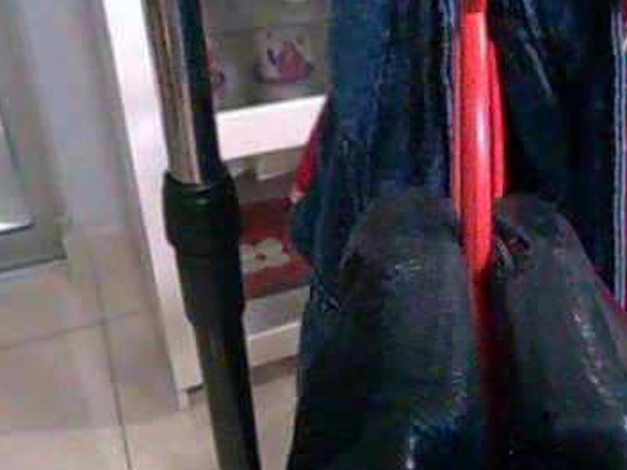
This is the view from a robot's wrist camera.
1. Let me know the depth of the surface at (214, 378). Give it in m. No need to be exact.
0.41 m.
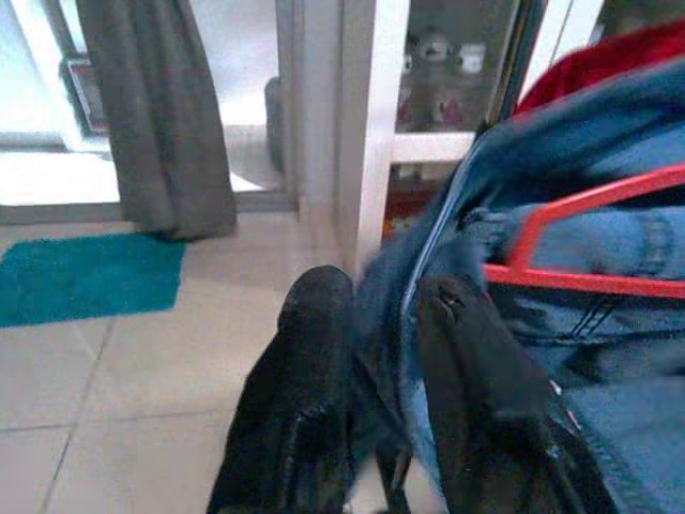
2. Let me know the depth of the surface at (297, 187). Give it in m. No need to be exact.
1.35 m.
